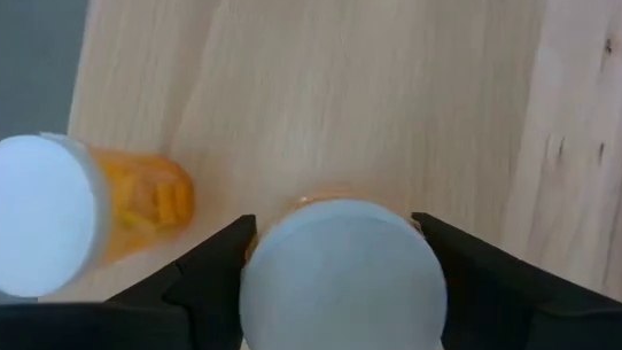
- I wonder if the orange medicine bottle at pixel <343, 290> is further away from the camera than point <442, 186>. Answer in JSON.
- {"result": false}
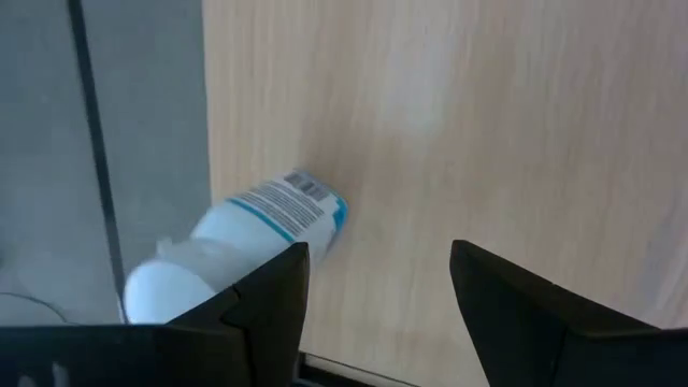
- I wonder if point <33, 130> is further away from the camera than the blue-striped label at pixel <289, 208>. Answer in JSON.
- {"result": true}
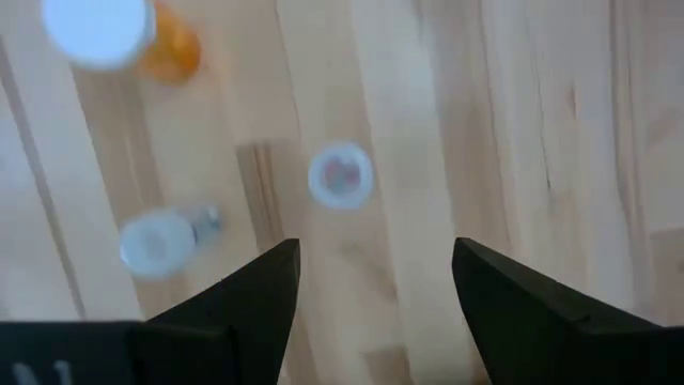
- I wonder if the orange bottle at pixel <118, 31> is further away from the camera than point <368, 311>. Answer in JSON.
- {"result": false}
